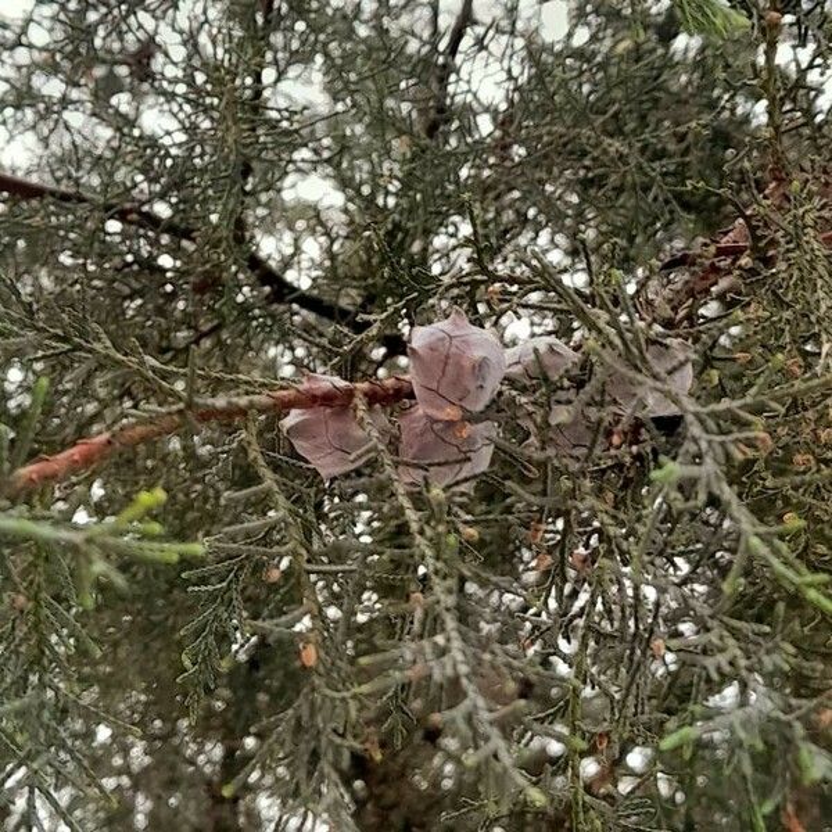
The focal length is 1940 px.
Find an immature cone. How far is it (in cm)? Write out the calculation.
Pixel: (455, 366)
Edge pixels: (452, 420), (456, 309)
Apparent size = sqrt((456 - 452)^2 + (420 - 309)^2) = 111 px
Actual size ≈ 1.5 cm
Distance = focal length * actual size / apparent size = 1940 * 1.5 / 111 = 26.2 cm
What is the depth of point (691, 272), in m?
0.32
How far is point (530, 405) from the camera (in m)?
0.28
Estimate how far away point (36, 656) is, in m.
0.25
